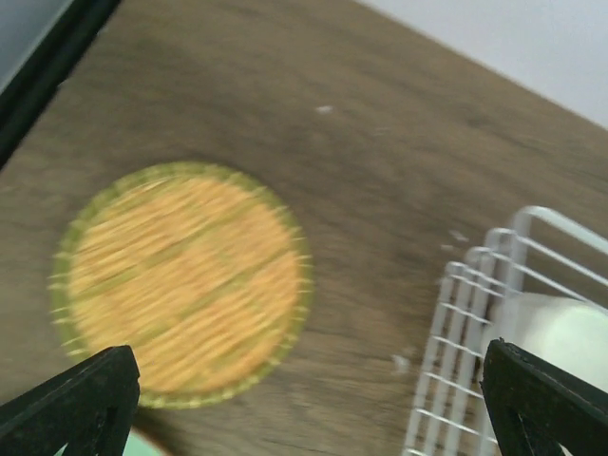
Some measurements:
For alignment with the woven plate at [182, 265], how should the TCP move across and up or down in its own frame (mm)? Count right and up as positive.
(-95, -71)

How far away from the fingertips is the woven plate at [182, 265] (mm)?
210

